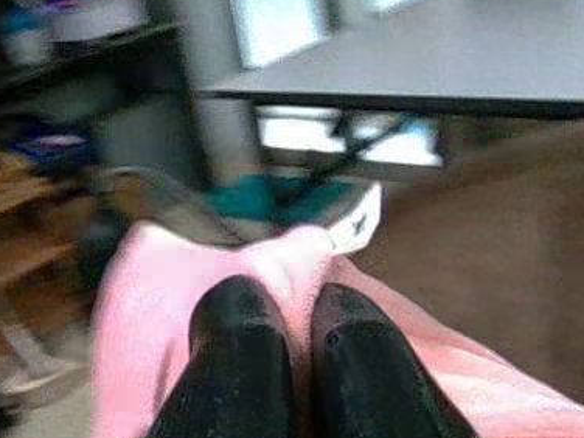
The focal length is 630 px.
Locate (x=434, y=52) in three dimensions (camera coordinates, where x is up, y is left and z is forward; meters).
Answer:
(0.232, -0.197, 0.918)

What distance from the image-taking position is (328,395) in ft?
0.229

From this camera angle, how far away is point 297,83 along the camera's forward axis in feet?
2.981

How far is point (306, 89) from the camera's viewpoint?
34.58 inches

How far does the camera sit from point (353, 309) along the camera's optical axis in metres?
0.082

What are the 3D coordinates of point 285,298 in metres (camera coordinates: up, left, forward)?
(-0.012, 0.001, 0.092)

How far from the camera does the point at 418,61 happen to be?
899 mm

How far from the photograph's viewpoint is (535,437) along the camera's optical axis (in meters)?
0.085

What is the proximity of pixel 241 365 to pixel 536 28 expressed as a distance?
94.3cm

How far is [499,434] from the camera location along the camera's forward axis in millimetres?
87

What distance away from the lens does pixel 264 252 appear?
0.335 feet

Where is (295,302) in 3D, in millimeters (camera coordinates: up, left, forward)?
(-12, 0, 91)

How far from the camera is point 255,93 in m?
0.903
